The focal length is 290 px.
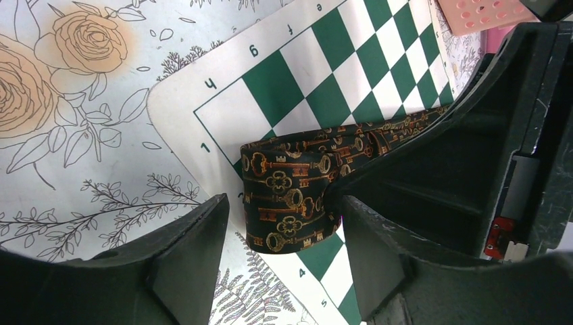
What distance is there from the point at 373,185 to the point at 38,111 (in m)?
0.153

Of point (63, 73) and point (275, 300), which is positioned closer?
point (63, 73)

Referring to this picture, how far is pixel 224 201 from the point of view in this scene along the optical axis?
0.455ft

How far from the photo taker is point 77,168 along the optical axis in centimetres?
12.4

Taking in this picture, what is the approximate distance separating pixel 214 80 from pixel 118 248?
10.8 cm

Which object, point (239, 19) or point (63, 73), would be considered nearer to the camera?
point (63, 73)

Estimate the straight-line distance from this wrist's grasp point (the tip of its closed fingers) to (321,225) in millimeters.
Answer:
24

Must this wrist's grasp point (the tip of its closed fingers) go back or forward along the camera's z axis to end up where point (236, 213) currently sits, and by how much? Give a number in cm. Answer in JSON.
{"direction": "forward", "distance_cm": 2.4}

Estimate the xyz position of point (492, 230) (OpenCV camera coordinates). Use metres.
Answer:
(0.093, 0.029, 0.130)

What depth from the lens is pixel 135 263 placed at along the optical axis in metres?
0.063

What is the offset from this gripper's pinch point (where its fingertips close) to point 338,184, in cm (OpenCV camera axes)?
(2.9, -0.9, 0.6)

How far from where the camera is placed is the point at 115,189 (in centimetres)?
13.3

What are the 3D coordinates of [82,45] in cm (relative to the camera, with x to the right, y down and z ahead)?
(-8.9, -5.2, 12.5)

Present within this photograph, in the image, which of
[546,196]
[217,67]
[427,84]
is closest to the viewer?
[546,196]

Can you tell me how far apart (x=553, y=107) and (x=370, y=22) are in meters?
0.174

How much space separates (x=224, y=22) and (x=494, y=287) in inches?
6.82

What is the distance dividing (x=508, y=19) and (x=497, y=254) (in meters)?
0.310

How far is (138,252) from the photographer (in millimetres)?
76

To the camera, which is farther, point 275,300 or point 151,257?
point 275,300

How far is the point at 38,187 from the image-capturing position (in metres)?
0.116

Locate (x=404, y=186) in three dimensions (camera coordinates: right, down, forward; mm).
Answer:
(59, 11, 146)

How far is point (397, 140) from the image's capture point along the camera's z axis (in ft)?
0.870

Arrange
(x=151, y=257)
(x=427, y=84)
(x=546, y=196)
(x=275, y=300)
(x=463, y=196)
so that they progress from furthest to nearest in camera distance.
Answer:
(x=427, y=84)
(x=275, y=300)
(x=463, y=196)
(x=546, y=196)
(x=151, y=257)

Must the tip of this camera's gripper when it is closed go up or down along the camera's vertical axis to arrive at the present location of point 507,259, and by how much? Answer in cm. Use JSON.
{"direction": "down", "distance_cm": 2.1}

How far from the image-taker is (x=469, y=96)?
128 millimetres

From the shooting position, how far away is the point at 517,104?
115 mm

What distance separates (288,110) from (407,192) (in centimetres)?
9.3
